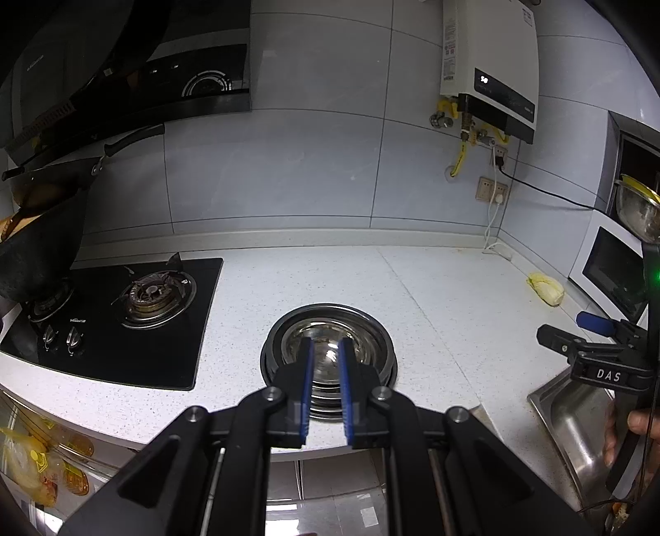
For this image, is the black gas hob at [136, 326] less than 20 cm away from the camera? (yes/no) no
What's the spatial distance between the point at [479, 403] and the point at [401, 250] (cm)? I get 53.5 cm.
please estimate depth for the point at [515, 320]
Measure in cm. It's 49.6 cm away.
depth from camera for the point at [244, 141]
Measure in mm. Approximately 550 mm.
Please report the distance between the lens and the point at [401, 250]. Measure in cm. Looks like 76.6 cm.
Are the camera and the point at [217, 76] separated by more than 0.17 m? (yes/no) yes
